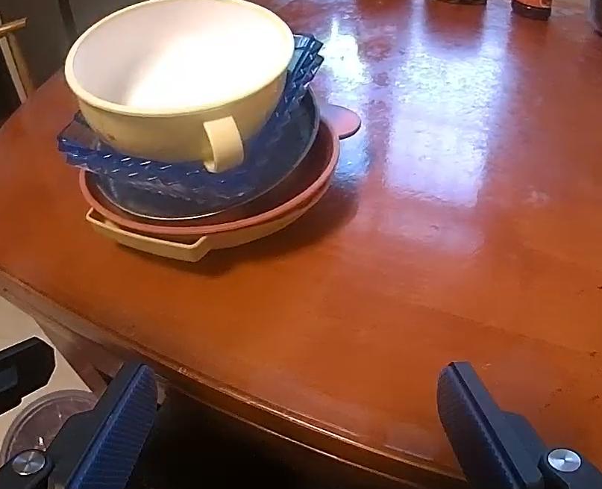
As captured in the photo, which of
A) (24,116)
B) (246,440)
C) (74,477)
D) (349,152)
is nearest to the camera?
(74,477)

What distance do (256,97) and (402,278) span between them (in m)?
0.112

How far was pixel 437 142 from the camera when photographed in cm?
31.0

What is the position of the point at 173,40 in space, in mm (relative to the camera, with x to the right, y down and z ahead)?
(-68, -109, 224)

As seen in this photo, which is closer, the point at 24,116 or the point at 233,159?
the point at 233,159

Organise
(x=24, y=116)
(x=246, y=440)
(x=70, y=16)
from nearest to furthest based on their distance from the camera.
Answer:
(x=246, y=440), (x=24, y=116), (x=70, y=16)

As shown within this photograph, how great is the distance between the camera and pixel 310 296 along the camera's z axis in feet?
0.725

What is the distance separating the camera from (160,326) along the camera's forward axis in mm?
212

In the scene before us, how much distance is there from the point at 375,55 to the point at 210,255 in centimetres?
29.4

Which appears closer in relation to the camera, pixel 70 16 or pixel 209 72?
pixel 209 72

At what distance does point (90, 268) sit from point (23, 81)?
1.253m

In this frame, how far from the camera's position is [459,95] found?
1.187ft

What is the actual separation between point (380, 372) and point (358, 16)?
1.562 ft

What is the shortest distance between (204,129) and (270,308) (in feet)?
0.293

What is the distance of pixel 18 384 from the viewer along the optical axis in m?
0.120

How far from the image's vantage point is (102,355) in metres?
0.225

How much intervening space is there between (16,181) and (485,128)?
36.6 centimetres

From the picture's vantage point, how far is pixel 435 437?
167mm

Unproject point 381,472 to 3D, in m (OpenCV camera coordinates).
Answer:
(0.033, 0.093, 0.169)

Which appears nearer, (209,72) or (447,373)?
(447,373)

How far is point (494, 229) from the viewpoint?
0.808 feet

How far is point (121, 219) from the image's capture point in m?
0.216

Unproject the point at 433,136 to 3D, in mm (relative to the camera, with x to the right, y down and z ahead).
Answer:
(95, -78, 315)
